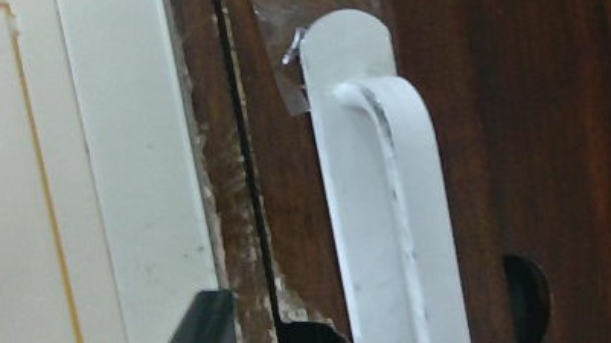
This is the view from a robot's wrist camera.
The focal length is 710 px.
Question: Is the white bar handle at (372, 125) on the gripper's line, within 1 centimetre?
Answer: No.

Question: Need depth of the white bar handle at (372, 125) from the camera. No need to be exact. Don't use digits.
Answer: Twenty centimetres.

